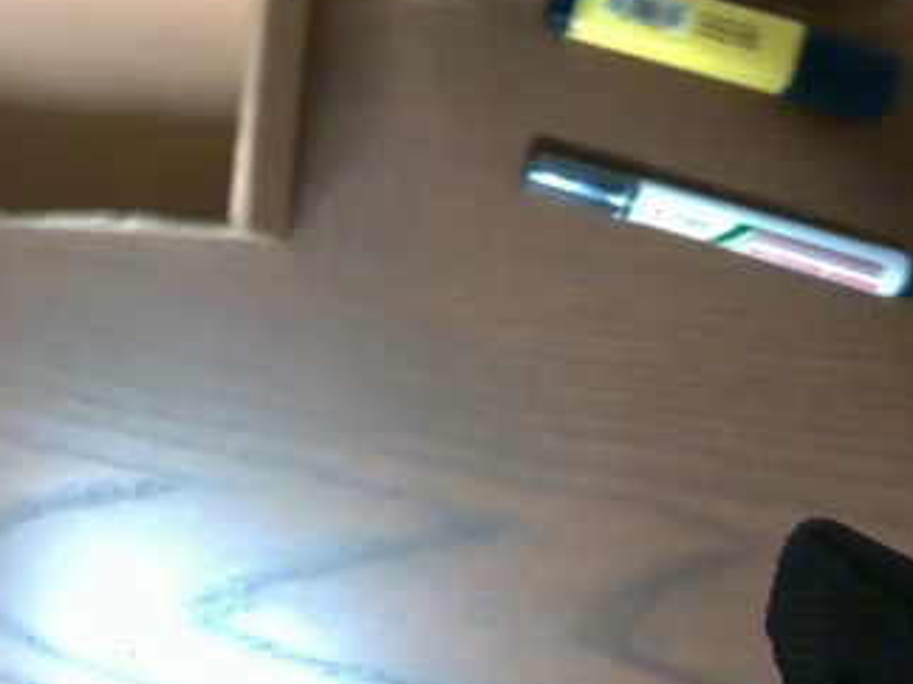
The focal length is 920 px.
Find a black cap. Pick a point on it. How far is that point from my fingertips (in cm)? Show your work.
Where the fingertips would meet: at (328, 595), depth ≈ 9.5 cm
Black cap: at (843, 80), depth ≈ 30.2 cm
Forward = object depth - fingertip depth = 30.2 - 9.5 = 20.7 cm
Right of the fingertips ≈ 17.0 cm
Down from the fingertips ≈ -9.4 cm
Total distance = √(forward² + right² + down²) = √(20.7² + 17.0² + (-9.4)²) = 28.4 cm
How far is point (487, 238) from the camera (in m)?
0.324
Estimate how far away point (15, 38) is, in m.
0.333
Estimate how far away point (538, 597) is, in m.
0.319
